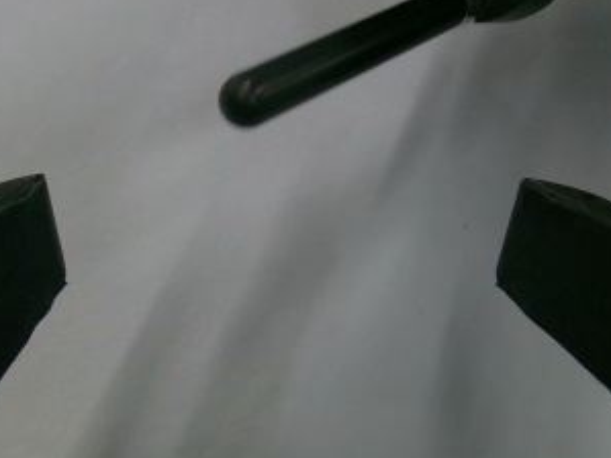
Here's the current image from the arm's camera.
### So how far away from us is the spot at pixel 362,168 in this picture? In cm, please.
Maybe 17.2 centimeters.

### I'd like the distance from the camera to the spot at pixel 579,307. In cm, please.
7.7 centimeters, roughly.

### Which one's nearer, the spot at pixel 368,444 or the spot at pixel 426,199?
The spot at pixel 368,444 sits closer.

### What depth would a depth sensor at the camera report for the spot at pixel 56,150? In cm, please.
About 15.4 centimeters from the camera.

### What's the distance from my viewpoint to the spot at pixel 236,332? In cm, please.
14.2 centimeters.

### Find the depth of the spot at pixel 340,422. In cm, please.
Somewhere near 13.8 centimeters.

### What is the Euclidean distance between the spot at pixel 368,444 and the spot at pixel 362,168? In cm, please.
Roughly 9.5 centimeters.

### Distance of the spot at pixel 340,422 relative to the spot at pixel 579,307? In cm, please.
Roughly 8.4 centimeters.

